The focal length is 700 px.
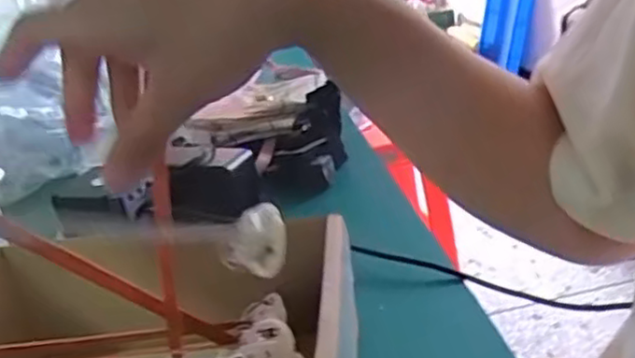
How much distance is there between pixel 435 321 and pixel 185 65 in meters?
0.302

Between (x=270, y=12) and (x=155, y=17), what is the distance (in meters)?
0.042

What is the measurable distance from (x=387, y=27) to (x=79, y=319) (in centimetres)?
32.1

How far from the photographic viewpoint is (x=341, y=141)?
0.786m

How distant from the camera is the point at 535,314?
67.19 inches

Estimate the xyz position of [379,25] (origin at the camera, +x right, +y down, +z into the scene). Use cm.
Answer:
(2.7, -6.4, 30.1)

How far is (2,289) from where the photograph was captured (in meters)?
0.469

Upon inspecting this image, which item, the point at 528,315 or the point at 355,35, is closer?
the point at 355,35

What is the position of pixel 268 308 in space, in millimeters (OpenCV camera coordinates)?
(-32, 87, 472)

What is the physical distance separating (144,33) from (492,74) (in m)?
0.162

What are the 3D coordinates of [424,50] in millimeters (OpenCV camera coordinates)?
(49, -58, 319)

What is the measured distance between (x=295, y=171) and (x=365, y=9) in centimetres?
44.5

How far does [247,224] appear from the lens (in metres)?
0.375

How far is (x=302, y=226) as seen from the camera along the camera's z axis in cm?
46.3

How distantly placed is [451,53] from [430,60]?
1.1 centimetres

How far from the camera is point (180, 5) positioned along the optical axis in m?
0.276

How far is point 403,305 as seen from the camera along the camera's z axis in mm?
527

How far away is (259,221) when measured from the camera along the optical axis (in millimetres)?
376

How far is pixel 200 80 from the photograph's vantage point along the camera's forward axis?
278mm
